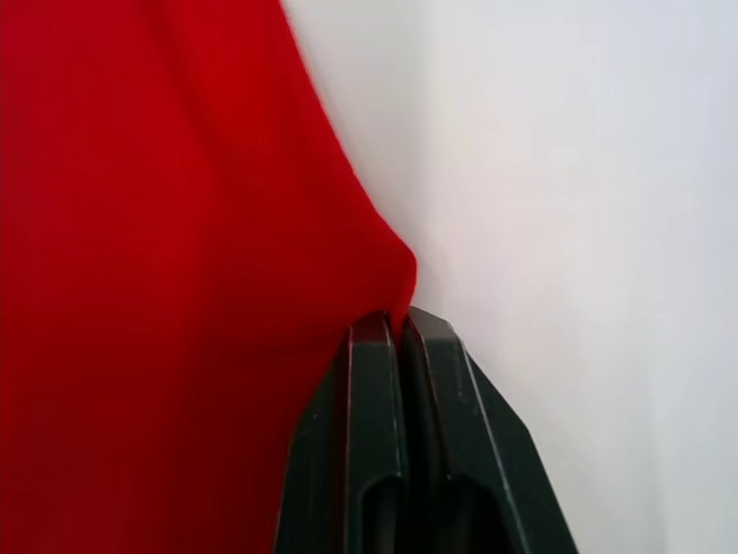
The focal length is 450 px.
(1) How far into the scene is the surface at (373, 81), counting from the camera? A rough figure will do.
Solution: 11 cm
(2) Tell me the distance from the viewpoint to the surface at (228, 260). A rough figure will do.
Solution: 10 cm
(3) the depth at the surface at (249, 105)? A rough figure will do.
Solution: 10 cm
(4) What's the distance to the surface at (657, 373) from the camera position? A rough figure will do.
Solution: 10 cm
